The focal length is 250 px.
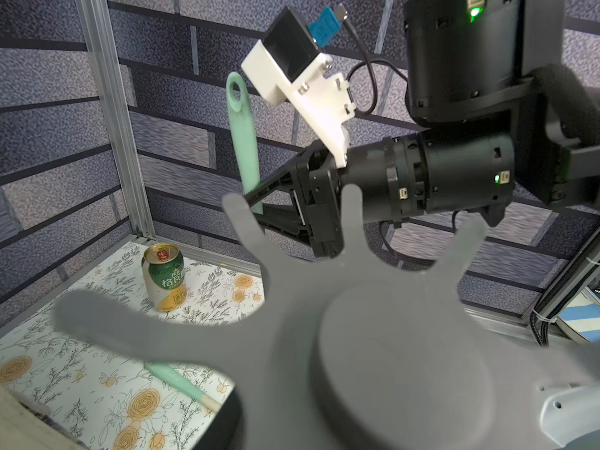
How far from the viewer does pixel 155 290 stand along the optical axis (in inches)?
18.25

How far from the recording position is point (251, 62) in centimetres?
16.3

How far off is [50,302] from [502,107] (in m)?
0.695

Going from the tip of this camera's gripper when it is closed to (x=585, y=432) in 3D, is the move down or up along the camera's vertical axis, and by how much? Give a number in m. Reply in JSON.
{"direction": "down", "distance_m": 0.142}

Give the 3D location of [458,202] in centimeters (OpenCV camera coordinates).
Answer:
(10.4, -1.4, 16.0)

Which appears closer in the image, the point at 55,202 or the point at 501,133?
the point at 501,133

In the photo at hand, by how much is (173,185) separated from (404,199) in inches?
24.27

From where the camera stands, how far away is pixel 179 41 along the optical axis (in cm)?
47.3

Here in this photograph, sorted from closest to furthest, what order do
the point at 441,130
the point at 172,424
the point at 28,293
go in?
the point at 441,130, the point at 172,424, the point at 28,293

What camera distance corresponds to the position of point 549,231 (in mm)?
484

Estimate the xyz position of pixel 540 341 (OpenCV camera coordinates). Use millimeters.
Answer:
(539, 245, 539)

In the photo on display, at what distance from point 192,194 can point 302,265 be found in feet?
2.084

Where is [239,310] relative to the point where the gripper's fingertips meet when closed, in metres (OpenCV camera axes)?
(-0.126, 0.114, 0.430)

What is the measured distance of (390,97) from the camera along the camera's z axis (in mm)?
434

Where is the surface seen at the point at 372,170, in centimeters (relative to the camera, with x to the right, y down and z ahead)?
(4.9, -3.4, 16.7)

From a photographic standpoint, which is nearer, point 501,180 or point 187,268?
point 501,180

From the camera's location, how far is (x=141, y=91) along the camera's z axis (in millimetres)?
541

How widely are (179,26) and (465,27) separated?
0.512 m

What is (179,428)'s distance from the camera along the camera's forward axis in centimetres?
35.9

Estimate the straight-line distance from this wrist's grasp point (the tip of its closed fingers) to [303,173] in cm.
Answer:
11.0

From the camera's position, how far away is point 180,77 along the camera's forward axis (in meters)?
0.506

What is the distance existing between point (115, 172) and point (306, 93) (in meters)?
0.630

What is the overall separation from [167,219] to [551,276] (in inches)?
36.99

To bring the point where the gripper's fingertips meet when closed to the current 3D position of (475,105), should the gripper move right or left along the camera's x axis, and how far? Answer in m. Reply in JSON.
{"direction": "right", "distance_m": 0.090}

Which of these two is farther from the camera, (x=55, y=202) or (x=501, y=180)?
(x=55, y=202)

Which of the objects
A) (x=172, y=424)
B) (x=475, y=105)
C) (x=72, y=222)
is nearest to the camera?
(x=475, y=105)

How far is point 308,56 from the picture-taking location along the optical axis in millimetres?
151
